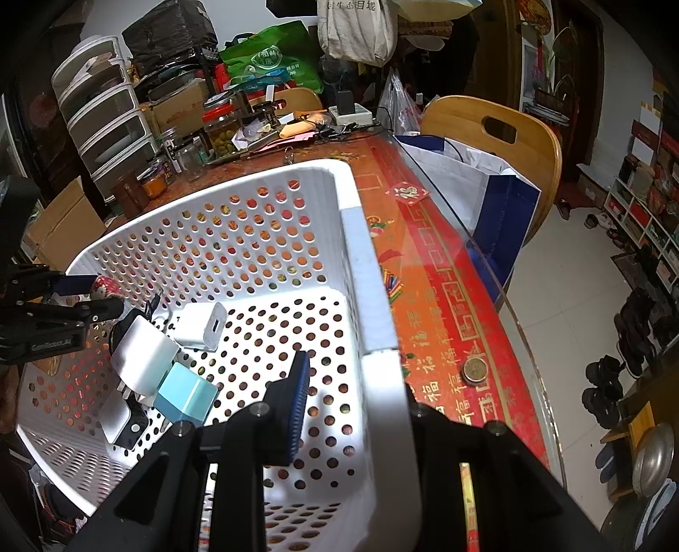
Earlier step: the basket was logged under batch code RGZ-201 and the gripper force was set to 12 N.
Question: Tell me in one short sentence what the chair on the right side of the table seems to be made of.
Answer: The chair seems to be made of wood.

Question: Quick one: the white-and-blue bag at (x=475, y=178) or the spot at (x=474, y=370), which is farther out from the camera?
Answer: The white-and-blue bag, it's more distant.

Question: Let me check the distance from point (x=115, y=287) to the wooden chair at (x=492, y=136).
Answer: Around 0.746 meters, point to point.

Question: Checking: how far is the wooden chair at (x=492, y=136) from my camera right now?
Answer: Somewhere near 0.447 meters.

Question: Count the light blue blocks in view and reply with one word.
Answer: One

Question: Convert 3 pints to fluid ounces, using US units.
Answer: 48 US fluid ounces

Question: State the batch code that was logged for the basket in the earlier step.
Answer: The batch code was RGZ-201.

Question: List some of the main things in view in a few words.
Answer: Basket, table, chairs, bags, drawers, jars, shoes

